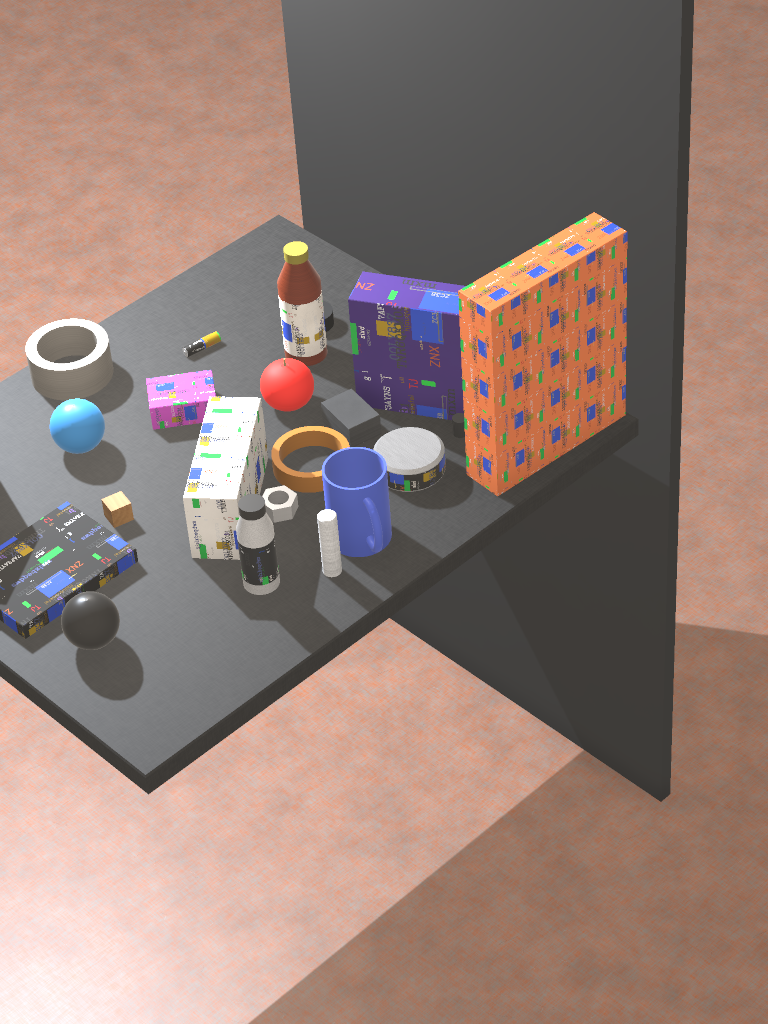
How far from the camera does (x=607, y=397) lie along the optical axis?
2941 millimetres

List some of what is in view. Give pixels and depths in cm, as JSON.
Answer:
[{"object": "ball", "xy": [77, 426], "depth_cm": 294.6}]

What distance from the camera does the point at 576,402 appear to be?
114.27 inches

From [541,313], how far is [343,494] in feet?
0.991

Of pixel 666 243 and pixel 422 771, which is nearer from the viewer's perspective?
pixel 666 243

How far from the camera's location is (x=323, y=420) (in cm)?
300.6

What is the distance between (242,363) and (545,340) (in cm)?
47.3

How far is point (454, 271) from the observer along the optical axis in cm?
319.6

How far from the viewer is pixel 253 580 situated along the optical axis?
277.7 cm

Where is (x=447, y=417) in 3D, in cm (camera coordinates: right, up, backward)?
(7.7, 11.5, -299.6)

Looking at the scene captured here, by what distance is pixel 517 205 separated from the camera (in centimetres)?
302.4

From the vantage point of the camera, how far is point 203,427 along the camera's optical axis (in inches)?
112.93

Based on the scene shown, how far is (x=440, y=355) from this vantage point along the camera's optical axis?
2.933 m

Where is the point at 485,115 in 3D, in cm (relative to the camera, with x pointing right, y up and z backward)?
(12.3, 48.0, -297.8)

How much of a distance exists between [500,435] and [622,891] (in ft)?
2.768

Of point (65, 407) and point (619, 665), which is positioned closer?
point (65, 407)

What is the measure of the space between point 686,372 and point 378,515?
155.7 centimetres
